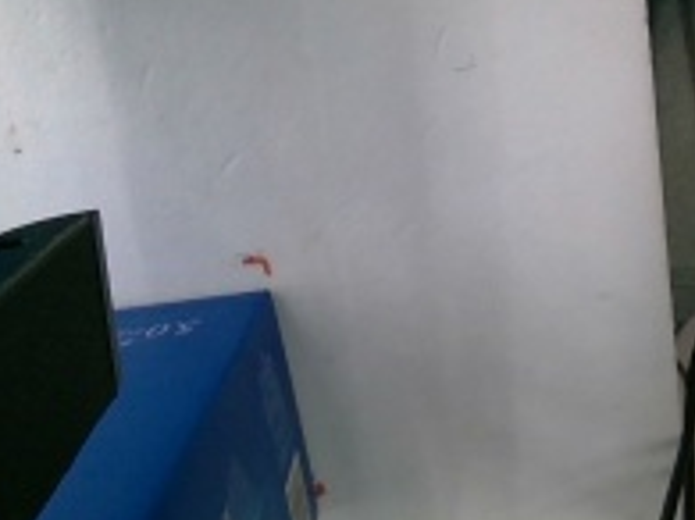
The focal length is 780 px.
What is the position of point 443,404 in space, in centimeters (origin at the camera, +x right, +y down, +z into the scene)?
(3.7, 5.5, 29.4)

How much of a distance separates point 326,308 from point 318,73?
8.5cm

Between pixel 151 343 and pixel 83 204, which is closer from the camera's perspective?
pixel 151 343

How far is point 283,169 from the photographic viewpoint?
27.1 centimetres

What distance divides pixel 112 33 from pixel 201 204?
0.212 ft

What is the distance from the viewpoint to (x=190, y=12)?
258 millimetres

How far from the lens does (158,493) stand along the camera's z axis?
0.17 metres

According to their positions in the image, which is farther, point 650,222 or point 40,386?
point 650,222

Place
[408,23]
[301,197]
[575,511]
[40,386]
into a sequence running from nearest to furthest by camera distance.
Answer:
[40,386] < [408,23] < [301,197] < [575,511]

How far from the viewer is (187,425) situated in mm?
198

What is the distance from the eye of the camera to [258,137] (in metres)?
0.27

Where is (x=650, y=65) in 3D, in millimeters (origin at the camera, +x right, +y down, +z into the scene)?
(101, -65, 249)

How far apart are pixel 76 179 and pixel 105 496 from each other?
0.14 m

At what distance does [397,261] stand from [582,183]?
71 mm

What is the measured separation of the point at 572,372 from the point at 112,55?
198 millimetres

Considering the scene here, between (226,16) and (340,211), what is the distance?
3.01 inches

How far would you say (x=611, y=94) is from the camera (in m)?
0.25

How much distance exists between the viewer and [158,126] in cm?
27.1

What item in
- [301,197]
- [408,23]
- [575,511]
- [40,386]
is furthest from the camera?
[575,511]

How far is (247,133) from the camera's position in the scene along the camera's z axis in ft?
0.88

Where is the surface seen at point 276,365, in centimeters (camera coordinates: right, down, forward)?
(-2.4, 3.7, 27.5)

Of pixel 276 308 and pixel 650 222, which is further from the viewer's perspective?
pixel 276 308

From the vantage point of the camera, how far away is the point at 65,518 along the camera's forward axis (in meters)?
0.17
